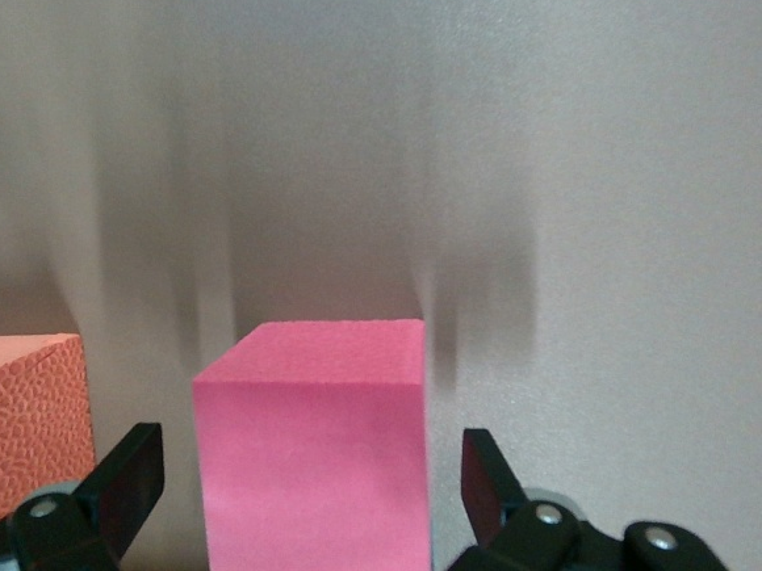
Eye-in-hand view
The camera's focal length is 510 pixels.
Under 100 millimeters from my fingertips to the pink block at (x=310, y=407)?
Yep.
How far off are the gripper fingertips from the orange block at (x=7, y=432) in millimeters? Roughly is fine.
Around 99 millimeters.
